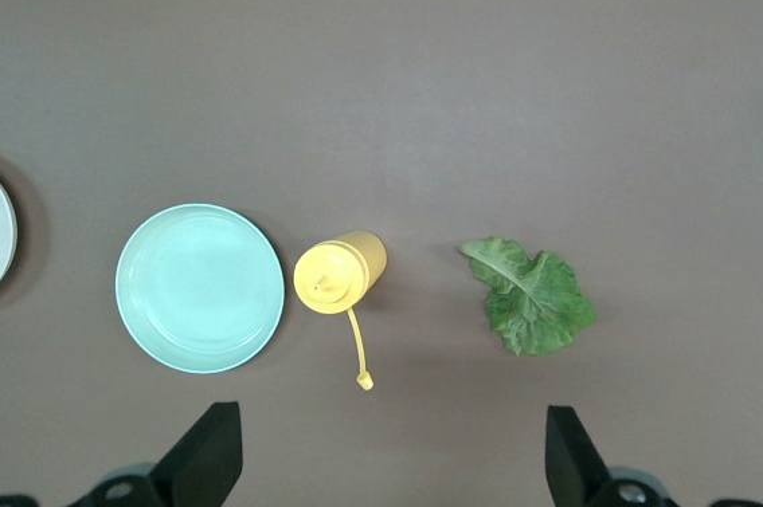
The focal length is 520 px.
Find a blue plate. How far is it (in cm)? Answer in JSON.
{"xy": [198, 271], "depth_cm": 61.3}
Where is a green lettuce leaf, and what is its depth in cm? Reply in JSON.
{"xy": [539, 307], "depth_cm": 59.5}
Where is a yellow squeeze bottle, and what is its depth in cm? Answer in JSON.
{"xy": [332, 275], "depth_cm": 44.5}
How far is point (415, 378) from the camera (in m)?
0.621
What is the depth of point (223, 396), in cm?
62.9
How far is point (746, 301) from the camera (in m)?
0.605
